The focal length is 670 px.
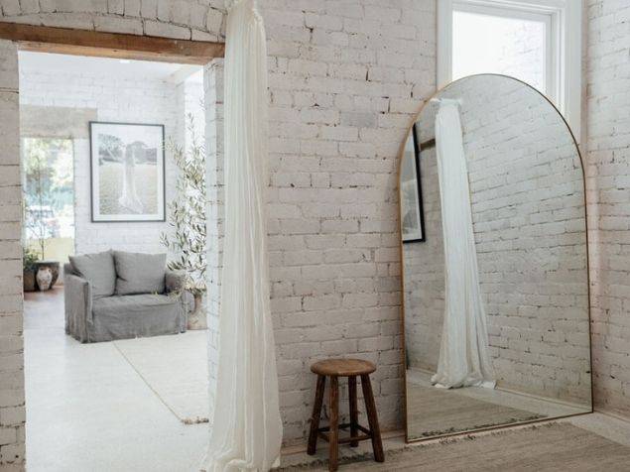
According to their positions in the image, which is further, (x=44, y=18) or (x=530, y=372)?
(x=530, y=372)

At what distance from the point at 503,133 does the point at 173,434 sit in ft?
8.83

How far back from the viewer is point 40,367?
18.7ft

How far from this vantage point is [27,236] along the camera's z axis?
423 inches

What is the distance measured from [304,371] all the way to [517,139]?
1929 millimetres

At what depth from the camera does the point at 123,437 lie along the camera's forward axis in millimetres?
3929

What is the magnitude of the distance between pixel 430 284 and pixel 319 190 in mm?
826

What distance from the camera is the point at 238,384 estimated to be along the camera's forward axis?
315cm

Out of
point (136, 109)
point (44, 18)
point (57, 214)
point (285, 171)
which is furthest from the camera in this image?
point (57, 214)

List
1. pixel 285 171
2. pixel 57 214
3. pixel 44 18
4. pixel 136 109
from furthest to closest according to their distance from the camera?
1. pixel 57 214
2. pixel 136 109
3. pixel 285 171
4. pixel 44 18

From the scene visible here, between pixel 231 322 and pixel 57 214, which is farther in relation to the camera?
pixel 57 214

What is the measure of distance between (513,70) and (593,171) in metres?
0.84

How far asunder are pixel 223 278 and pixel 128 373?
8.82 ft

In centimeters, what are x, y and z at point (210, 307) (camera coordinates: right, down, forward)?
(-56, 39, 363)

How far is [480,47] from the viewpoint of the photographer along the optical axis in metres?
4.19

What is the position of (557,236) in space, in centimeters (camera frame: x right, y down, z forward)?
(152, 0, 424)

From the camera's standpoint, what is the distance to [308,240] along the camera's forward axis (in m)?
3.68

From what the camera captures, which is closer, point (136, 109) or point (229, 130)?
point (229, 130)

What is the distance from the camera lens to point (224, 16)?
3.39 metres

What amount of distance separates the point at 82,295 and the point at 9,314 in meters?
3.73

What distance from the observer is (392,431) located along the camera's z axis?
12.8ft

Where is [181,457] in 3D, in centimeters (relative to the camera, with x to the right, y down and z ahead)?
(-72, 119, 362)

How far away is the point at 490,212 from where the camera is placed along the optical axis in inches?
160
